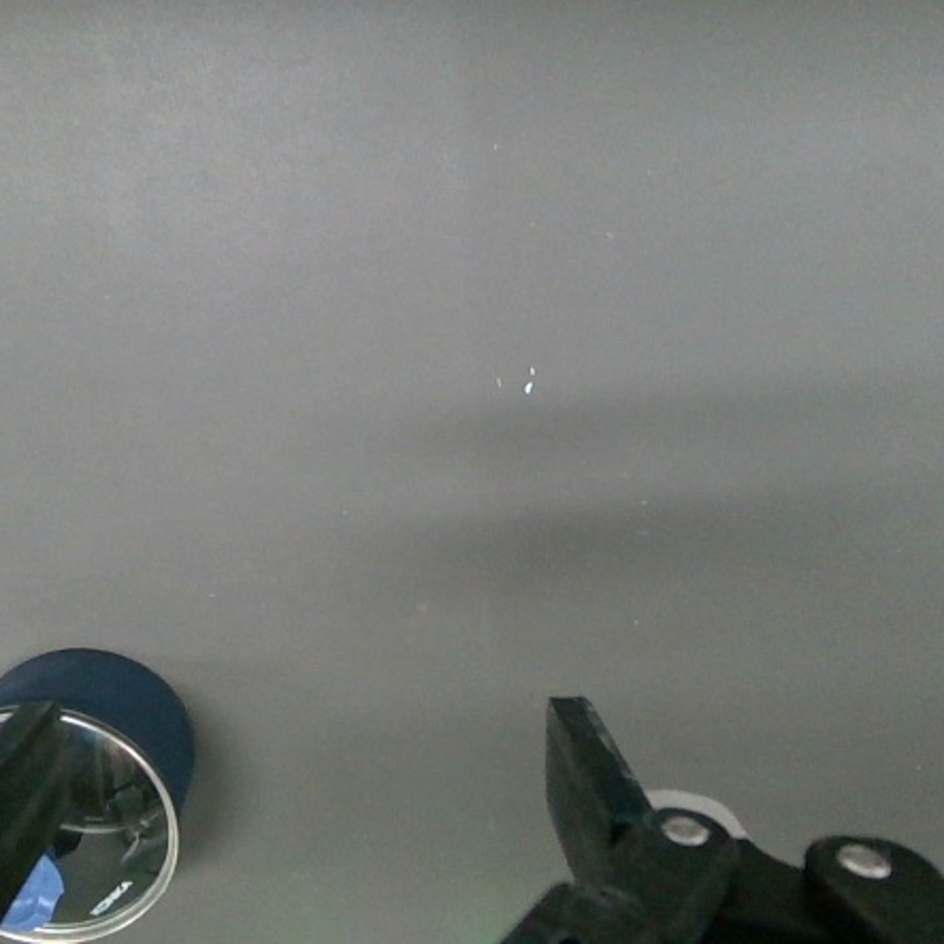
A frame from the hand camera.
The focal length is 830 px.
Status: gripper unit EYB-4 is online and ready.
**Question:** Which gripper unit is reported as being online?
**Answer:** The gripper unit reported as online is EYB-4.

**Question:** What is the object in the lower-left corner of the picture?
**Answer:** A round, open-topped container

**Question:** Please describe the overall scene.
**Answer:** The view looks down on a plain grey surface marked with a few small white specks. A dark blue cylindrical container with a shiny metallic rim and interior stands at the lower left, with something blue visible inside it. Black gripper fingers extend into the view from the bottom edge, one of them overlapping the container.

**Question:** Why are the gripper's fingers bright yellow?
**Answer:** They are not yellow; they are black.

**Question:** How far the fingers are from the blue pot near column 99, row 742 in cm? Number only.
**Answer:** 41.7

